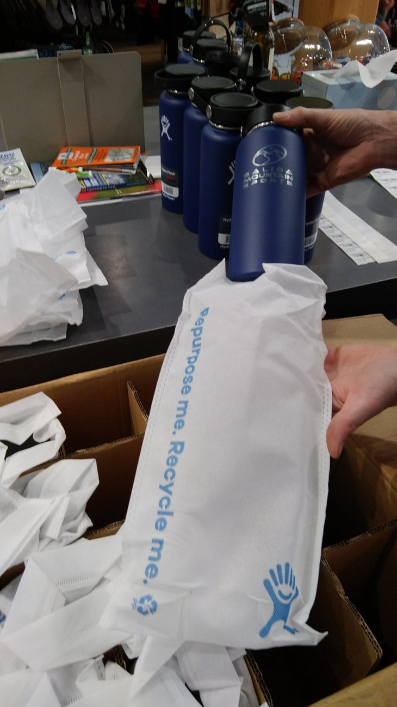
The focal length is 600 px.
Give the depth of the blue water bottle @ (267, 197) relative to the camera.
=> 72.3 centimetres
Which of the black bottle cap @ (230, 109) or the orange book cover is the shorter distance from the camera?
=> The black bottle cap
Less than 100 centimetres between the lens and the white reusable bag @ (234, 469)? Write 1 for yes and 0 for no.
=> 1
